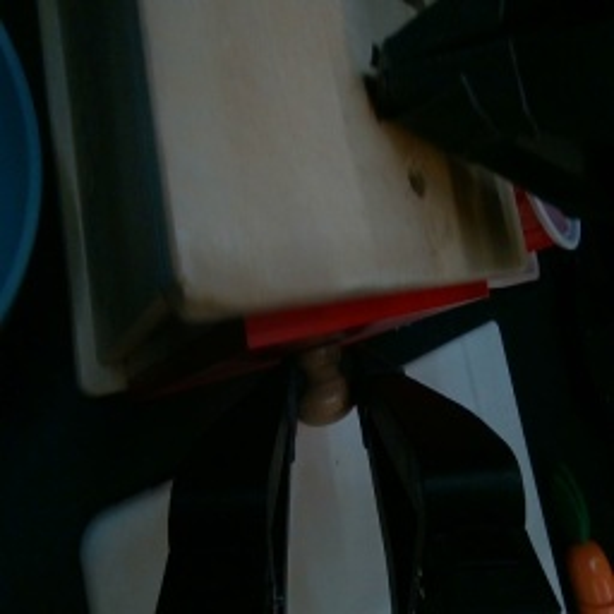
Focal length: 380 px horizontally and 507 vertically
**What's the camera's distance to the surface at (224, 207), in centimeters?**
6.6 centimeters

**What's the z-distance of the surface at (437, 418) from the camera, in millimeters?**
93 millimeters

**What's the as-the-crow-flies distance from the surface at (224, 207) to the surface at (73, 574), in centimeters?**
12.6 centimeters

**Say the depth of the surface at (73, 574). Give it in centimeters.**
13.1 centimeters

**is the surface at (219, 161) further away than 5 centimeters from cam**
yes

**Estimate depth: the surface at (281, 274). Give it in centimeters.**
7.1 centimeters

